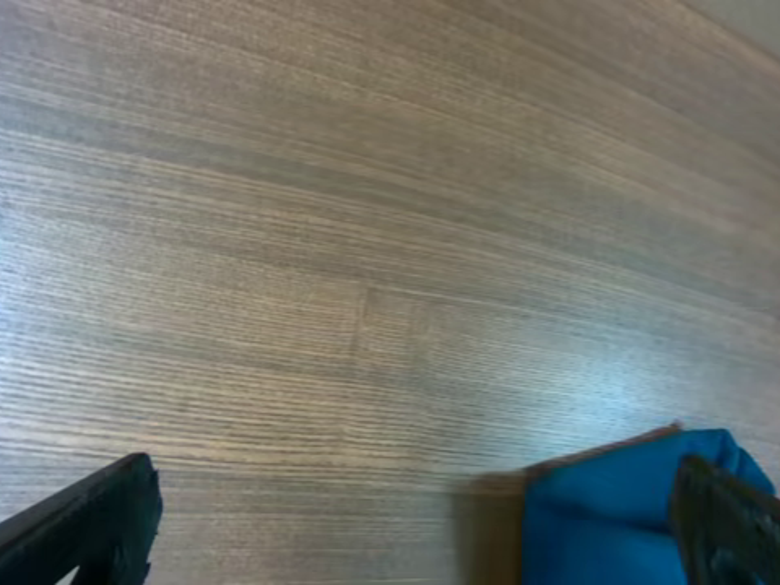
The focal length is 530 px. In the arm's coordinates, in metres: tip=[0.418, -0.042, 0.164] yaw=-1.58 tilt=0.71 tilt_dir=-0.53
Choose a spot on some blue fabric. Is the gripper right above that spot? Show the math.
Blue fabric: pixel (597, 535)
Going straight down, the gripper lands at: (271, 410)
Error right in the picture ≈ 0.176 m
Error up in the picture ≈ -0.070 m
Picture right, in the arm's axes = (cos(yaw), sin(yaw)) = (cos(-1.58), sin(-1.58)) = (-0.009, -1.000)
Picture up, in the arm's axes = (-sin(yaw), cos(yaw)) = (1.000, -0.009)
Move = error right · picture right + error up · picture up = 0.176 · (-0.009, -1.000) + (-0.070) · (1.000, -0.009) = (-0.072, -0.175) m
Target = tip + move = (0.418, -0.042) + (-0.072, -0.175) = (0.346, -0.217) m
Length of the move = √((-0.072)² + (-0.175)²) = 0.189 m
Lined up (within 0.02 m)? 0.189 ≥ 0.02, so no
